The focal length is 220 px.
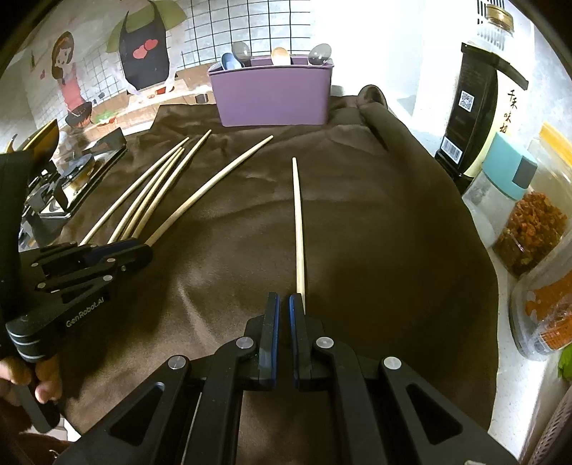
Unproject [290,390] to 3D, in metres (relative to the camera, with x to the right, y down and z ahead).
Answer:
(0.003, 0.087, 0.110)

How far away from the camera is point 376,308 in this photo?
13.7cm

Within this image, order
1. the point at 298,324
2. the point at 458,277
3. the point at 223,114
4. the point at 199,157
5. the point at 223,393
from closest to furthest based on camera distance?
1. the point at 223,393
2. the point at 298,324
3. the point at 458,277
4. the point at 199,157
5. the point at 223,114

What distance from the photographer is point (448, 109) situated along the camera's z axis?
19.3cm

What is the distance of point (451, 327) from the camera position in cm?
10.7

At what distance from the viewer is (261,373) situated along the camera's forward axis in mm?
69

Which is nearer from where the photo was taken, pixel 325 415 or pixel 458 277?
pixel 325 415

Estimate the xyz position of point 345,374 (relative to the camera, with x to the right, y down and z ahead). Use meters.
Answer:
(0.020, 0.043, 0.061)

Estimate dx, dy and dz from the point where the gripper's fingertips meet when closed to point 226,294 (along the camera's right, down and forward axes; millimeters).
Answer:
(-42, 0, 20)

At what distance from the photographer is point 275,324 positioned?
3.67 inches

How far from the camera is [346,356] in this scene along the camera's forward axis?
0.070 m

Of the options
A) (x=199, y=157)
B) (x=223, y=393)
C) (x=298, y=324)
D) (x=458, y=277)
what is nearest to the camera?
(x=223, y=393)

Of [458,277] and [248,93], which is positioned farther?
[248,93]

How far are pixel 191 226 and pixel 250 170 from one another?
0.310 ft

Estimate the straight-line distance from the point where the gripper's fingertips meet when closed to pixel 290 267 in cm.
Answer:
3.8

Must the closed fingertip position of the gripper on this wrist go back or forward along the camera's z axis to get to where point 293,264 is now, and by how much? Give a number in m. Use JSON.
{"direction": "forward", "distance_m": 0.034}

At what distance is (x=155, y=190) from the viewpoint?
0.231 metres

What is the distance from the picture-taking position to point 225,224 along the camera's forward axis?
0.191 m

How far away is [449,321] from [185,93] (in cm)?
60.6

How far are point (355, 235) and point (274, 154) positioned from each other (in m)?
0.150

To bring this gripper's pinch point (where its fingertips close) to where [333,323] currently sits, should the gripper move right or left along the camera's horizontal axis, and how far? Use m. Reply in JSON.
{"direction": "right", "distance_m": 0.030}

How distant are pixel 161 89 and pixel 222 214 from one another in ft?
1.563

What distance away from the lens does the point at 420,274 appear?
146 millimetres

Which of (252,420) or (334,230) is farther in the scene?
(334,230)

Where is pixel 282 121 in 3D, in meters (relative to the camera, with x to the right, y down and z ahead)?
(-0.003, -0.193, 0.312)

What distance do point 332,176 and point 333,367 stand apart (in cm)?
19.9

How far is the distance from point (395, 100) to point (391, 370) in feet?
1.304
